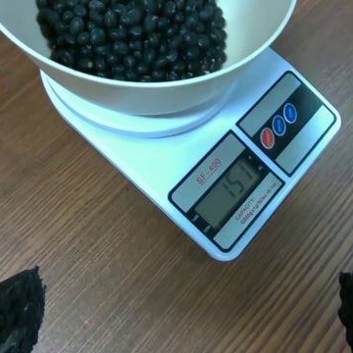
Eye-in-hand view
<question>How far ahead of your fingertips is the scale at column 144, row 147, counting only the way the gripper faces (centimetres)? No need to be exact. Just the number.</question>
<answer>13</answer>
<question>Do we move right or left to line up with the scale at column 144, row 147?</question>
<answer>left</answer>
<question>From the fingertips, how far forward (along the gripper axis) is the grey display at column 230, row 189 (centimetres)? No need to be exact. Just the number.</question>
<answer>12</answer>
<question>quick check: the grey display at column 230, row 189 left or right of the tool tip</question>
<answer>right</answer>
